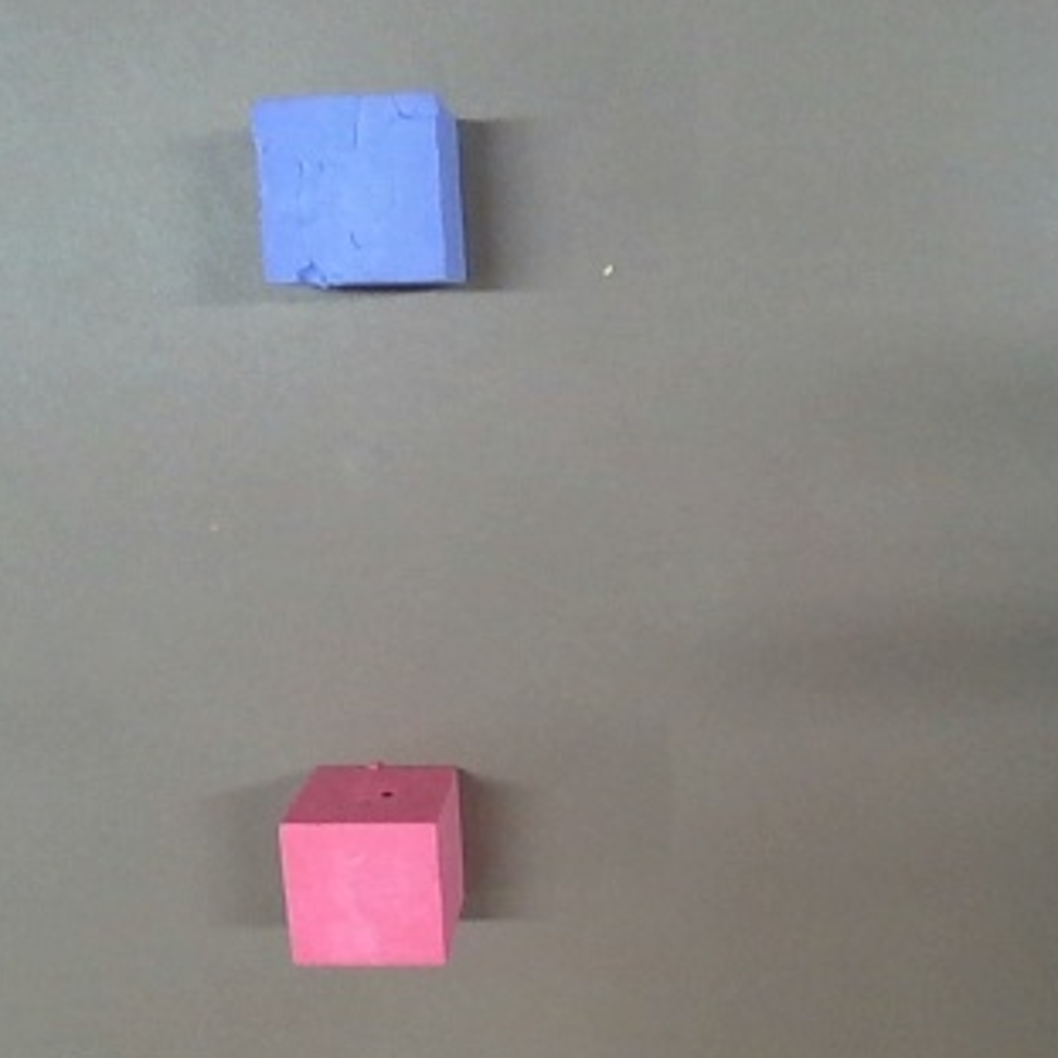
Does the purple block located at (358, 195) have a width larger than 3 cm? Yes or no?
Yes.
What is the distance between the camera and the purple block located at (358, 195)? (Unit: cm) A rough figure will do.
43 cm.
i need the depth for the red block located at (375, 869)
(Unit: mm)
495 mm.
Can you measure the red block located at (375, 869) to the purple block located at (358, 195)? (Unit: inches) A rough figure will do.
9 in.
